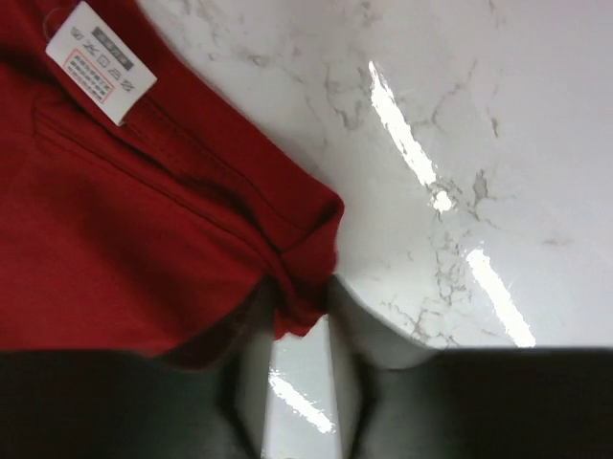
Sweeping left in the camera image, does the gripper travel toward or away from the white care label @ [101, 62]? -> toward
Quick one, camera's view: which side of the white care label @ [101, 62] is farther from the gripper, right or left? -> left
